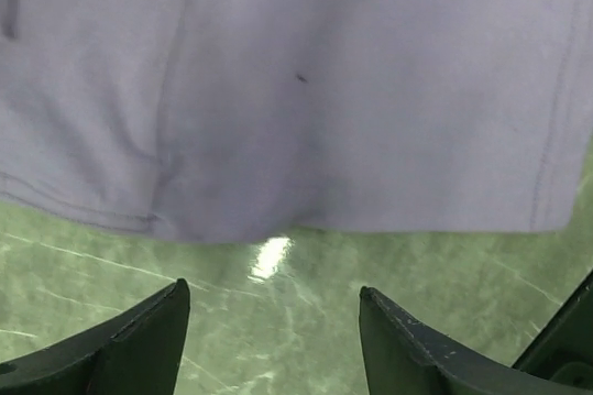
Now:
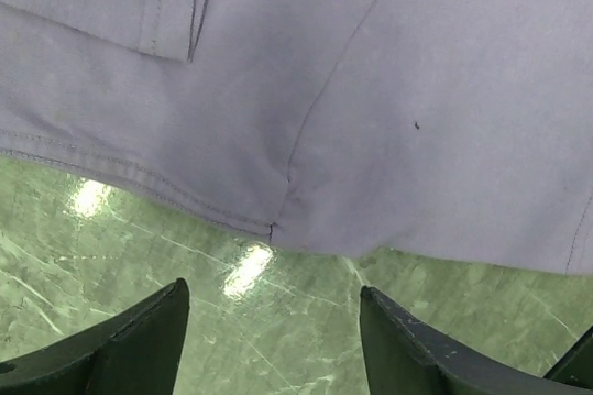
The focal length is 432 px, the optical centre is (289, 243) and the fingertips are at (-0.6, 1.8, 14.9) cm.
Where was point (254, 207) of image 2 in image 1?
[126, 201]
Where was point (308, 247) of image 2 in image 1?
[203, 237]
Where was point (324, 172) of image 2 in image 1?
[202, 148]
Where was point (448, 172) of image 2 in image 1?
[356, 128]
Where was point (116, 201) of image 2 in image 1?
out of view
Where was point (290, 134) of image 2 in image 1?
[150, 110]
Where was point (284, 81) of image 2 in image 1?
[128, 48]
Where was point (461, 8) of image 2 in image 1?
out of view
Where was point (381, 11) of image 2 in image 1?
out of view
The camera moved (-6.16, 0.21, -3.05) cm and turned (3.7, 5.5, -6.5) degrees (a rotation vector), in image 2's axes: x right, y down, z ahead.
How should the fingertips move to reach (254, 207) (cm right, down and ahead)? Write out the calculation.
In image 1: (126, 201)
Lens distortion: small
With the camera's turn undone = (126, 201) rotated by (-3.7, -5.5, 6.5) degrees = (82, 207)
Disparity in x = 82 - 254 = -172 px
Pixels from centre = 82 - 289 = -207 px
Depth = (focal length * move right - pixels from centre * move ahead) / disparity = (432 * (-6.16) - (-207) * (-3.05)) / (-172) = (-2661.12 - 631.35) / (-172) = -3292.47 / (-172) = 19.1 cm
Right of the camera = (x - centre x) * depth / focal length = (254 - 289) * 19.1 / 432 = -1.5 cm
Down from the camera = (y - centre y) * depth / focal length = (207 - 243) * 19.1 / 432 = -1.6 cm
Offset = (right, down, depth) - fingertips = (-1.5, -1.6, 19.1) - (-0.6, 1.8, 14.9) = (-0.9, -3.4, 4.2) cm
Is that point where the fingertips would close? no
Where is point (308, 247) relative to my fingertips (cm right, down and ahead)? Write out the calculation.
In image 1: (203, 237)
Lens distortion: small
With the camera's turn undone = (203, 237) rotated by (-3.7, -5.5, 6.5) degrees = (159, 253)
Disparity in x = 159 - 308 = -149 px
Pixels from centre = 159 - 289 = -130 px
Depth = (focal length * move right - pixels from centre * move ahead) / disparity = (432 * (-6.16) - (-130) * (-3.05)) / (-149) = (-2661.12 - 396.5) / (-149) = -3057.62 / (-149) = 20.5 cm
Right of the camera = (x - centre x) * depth / focal length = (308 - 289) * 20.5 / 432 = 0.9 cm
Down from the camera = (y - centre y) * depth / focal length = (247 - 243) * 20.5 / 432 = 0.2 cm
Offset = (right, down, depth) - fingertips = (0.9, 0.2, 20.5) - (-0.6, 1.8, 14.9) = (1.5, -1.6, 5.6) cm
Is that point where the fingertips would close? no
